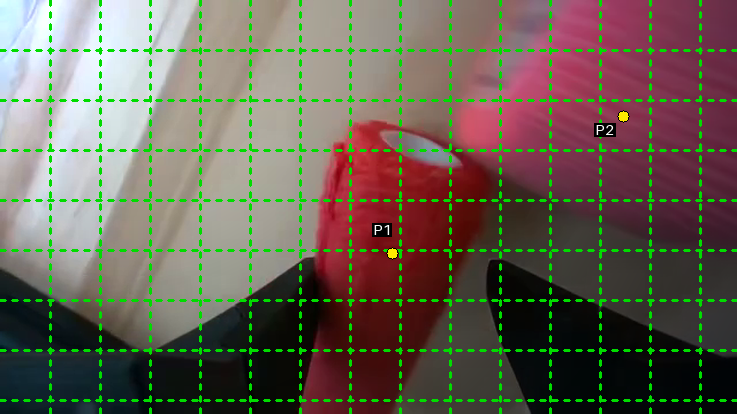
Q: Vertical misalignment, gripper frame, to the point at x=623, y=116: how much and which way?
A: up: 1.9 inches
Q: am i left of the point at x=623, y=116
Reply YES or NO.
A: YES
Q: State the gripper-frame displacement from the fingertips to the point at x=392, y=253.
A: left: 0.2 inches / up: 0.6 inches / back: 0.7 inches
